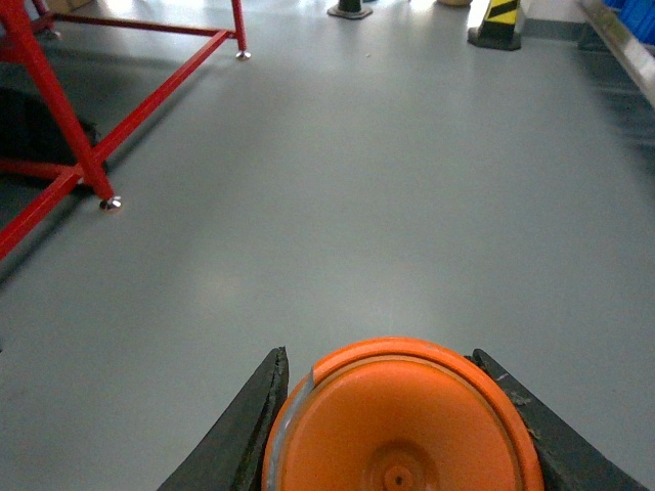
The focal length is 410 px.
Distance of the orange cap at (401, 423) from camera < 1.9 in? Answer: no
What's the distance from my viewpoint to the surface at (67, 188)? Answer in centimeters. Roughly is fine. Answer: 141 cm from the camera.
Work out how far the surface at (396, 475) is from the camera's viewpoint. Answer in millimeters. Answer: Looks like 64 mm.
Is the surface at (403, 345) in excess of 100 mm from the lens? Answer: no
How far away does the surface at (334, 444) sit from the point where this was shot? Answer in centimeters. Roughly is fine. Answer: I'd say 7 cm.
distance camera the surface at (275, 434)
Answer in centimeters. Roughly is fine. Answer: Looks like 7 cm.
